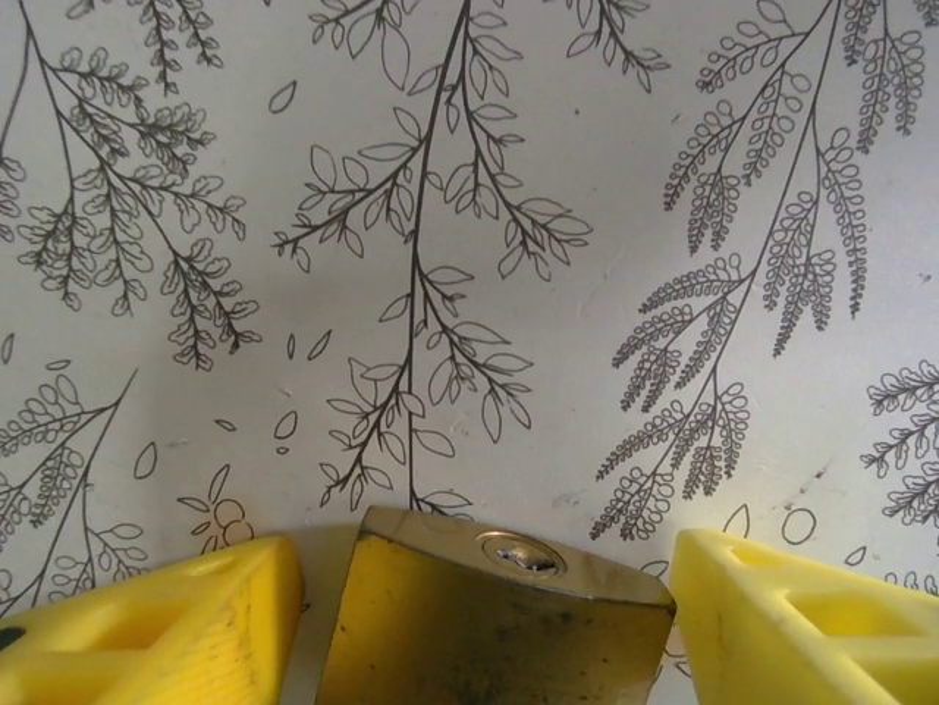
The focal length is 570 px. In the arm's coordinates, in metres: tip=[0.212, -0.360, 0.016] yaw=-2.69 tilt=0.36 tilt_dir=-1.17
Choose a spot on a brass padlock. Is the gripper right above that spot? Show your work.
Brass padlock: at (464, 613)
Spot straight below the gripper: (485, 562)
Error right in the image: about -0.003 m
Error up in the image: about 0.000 m
Image right, in the arm's axes = (cos(yaw), sin(yaw)) = (cos(-2.69), sin(-2.69)) = (-0.900, -0.436)
Image up, in the arm's axes = (-sin(yaw), cos(yaw)) = (0.436, -0.900)
Move = error right * image right + error up * image up = -0.003 * (-0.900, -0.436) + 0.000 * (0.436, -0.900) = (0.003, 0.001) m
New position = tip + move = (0.212, -0.360) + (0.003, 0.001) = (0.215, -0.359) m
Length of the move = sqrt(0.003^2 + 0.001^2) = 0.003 m
Lined up (within 0.02 m)? 0.003 < 0.02, so yes
